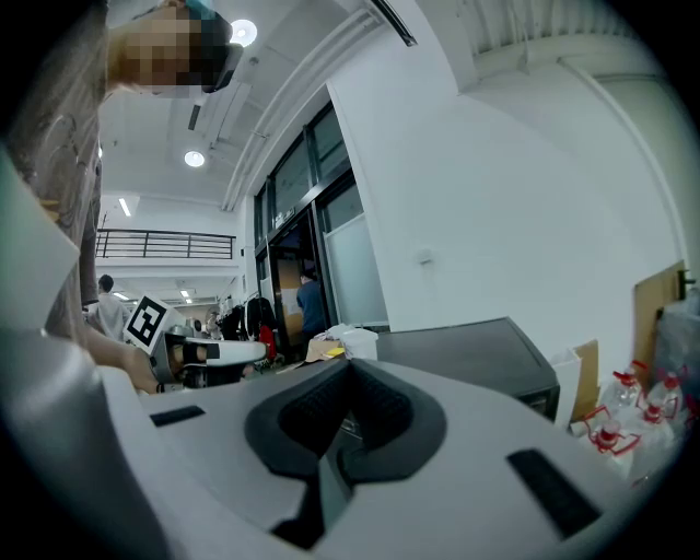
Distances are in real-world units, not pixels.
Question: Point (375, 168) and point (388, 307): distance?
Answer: 1.19 metres

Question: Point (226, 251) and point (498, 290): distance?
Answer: 5.88 metres

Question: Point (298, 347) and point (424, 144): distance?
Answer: 3.59 metres

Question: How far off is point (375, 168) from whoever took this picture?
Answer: 1.27 metres

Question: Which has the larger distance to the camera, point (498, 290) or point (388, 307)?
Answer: point (388, 307)

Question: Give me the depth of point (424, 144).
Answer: 0.97 metres

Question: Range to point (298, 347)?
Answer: 3.09 metres

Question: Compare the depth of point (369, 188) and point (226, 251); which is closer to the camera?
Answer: point (369, 188)

